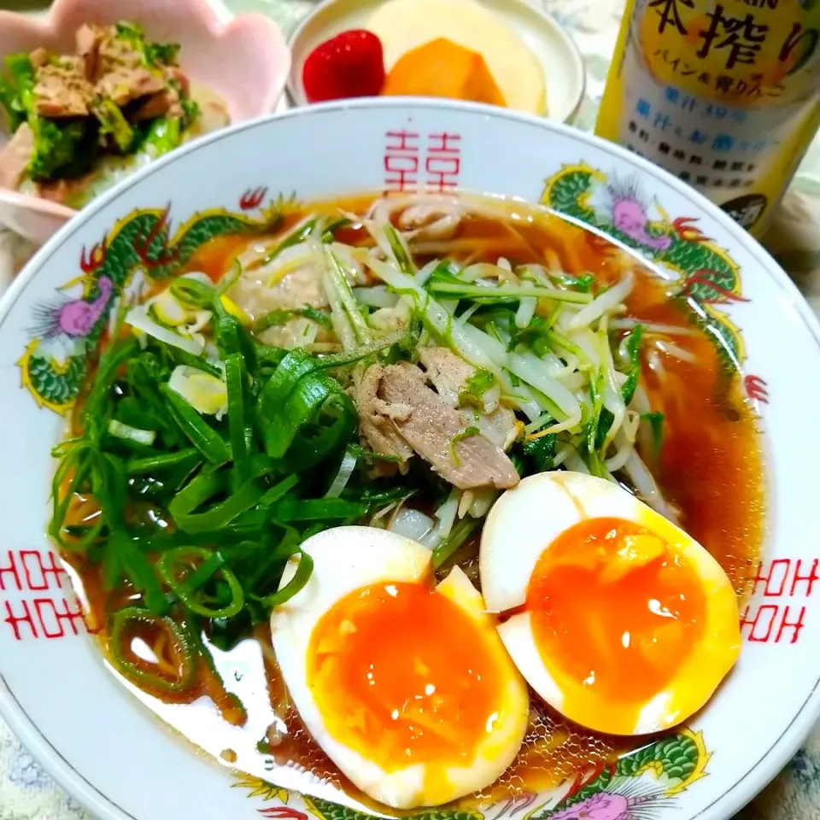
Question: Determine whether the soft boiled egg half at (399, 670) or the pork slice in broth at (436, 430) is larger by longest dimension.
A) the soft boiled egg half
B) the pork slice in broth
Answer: A

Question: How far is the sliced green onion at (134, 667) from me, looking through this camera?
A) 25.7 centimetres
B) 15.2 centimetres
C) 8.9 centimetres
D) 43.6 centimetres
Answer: A

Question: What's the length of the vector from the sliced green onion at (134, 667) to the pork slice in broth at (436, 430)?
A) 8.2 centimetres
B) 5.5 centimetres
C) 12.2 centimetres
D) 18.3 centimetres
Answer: A

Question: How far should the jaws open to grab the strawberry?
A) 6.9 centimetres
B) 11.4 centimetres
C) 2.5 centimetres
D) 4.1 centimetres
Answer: C

